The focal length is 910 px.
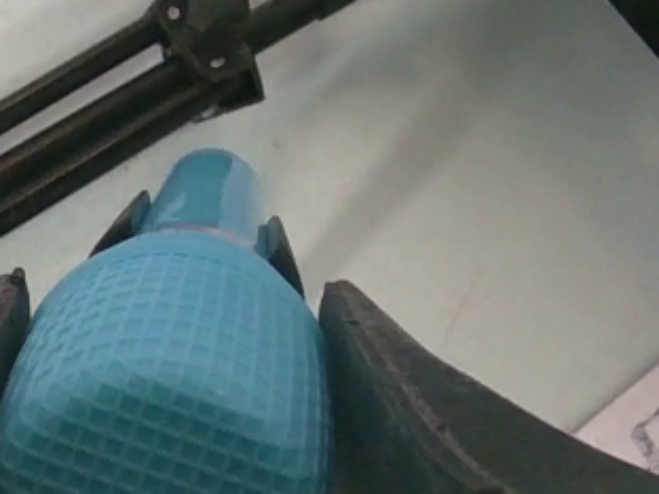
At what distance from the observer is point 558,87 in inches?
18.84

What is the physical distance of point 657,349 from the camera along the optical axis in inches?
17.73

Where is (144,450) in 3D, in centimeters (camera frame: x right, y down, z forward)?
(-2.0, 2.2, 9.7)

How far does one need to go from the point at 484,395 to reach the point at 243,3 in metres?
0.29

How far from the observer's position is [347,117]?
0.44 m

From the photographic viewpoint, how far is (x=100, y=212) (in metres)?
0.40

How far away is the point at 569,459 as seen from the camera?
0.279 ft

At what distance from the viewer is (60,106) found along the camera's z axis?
0.38m

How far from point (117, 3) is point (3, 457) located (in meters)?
0.36

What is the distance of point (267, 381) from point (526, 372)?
0.34 metres

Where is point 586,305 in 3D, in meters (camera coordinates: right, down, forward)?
(0.116, 0.026, 0.447)

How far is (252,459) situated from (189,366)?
0.039ft

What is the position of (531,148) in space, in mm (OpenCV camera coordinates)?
(96, -49, 464)

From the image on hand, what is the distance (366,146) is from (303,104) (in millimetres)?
36

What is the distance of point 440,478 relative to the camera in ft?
0.27

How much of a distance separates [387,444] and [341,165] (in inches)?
13.45

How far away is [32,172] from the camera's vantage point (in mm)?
353

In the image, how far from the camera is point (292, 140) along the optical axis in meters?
0.43
